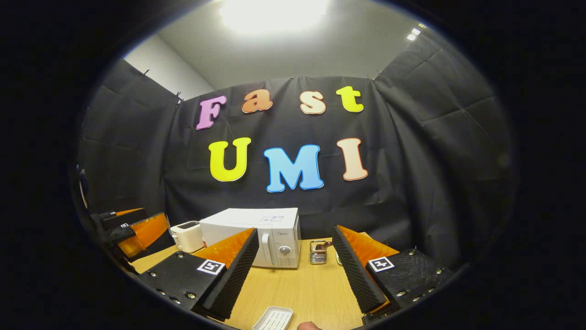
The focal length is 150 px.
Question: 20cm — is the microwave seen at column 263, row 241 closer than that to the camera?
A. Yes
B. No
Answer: B

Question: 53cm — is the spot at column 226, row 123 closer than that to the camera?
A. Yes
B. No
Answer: B

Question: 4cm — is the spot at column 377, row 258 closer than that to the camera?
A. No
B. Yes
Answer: A

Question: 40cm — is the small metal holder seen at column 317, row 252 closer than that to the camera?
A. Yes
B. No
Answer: B

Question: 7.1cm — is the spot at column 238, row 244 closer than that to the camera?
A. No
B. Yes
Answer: A

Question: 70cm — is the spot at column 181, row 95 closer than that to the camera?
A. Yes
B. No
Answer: B

